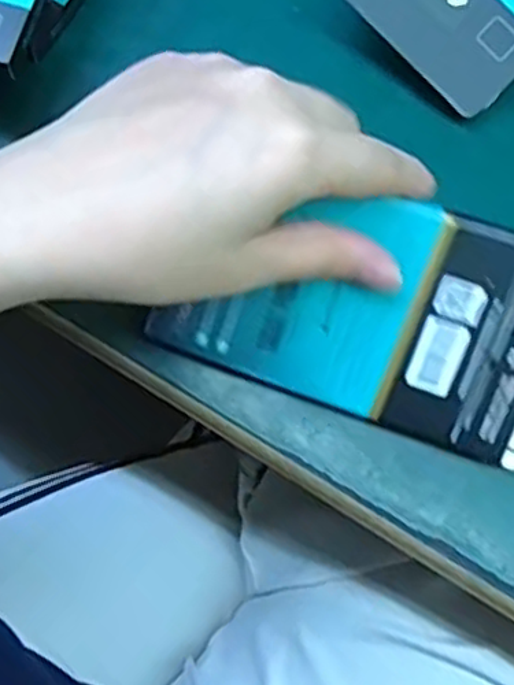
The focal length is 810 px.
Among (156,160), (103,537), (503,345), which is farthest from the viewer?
(103,537)

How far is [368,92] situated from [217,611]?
30.0 cm

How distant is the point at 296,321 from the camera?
0.980ft

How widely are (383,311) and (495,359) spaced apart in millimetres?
41

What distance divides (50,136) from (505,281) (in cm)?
16.1

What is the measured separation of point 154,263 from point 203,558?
11.04 inches

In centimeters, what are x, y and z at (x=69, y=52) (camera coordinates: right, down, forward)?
(-8.2, -12.7, 33.6)

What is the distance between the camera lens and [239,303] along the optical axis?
0.297 m

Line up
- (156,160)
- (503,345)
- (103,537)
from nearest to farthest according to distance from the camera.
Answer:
1. (156,160)
2. (503,345)
3. (103,537)

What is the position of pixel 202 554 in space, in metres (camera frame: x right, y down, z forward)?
(-0.033, 0.116, 0.479)

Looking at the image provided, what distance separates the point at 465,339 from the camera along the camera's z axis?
0.970 feet

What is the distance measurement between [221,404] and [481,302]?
0.332ft

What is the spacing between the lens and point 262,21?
348 mm

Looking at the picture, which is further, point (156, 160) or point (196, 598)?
point (196, 598)

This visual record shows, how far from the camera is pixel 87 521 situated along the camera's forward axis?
47.7cm

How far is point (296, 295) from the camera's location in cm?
29.5

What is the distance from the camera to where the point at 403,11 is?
0.323 m

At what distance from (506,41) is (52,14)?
189 mm

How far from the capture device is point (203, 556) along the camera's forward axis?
48.0cm

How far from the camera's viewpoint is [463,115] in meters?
0.337

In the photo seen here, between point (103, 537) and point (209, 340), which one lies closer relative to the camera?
point (209, 340)

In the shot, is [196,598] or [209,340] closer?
[209,340]

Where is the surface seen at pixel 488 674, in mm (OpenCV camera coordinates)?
(96, 138, 387)
